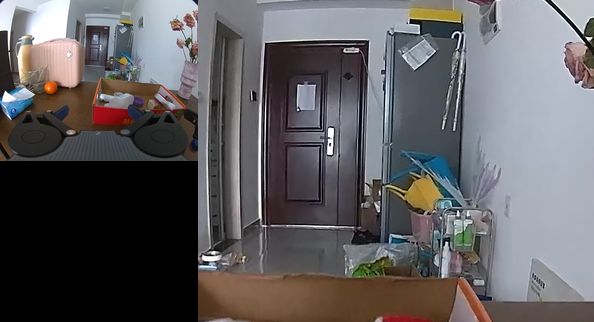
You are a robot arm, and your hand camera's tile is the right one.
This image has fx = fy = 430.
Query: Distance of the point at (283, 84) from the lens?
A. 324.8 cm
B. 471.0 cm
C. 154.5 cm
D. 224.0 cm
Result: B
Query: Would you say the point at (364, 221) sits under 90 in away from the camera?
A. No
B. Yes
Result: A
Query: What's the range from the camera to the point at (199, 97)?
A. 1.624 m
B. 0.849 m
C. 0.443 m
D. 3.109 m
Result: D
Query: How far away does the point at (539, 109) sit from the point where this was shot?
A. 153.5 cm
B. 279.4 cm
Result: A
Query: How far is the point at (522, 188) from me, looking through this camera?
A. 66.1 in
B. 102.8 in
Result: A
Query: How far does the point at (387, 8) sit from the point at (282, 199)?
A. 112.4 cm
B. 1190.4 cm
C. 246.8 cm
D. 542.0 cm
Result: C
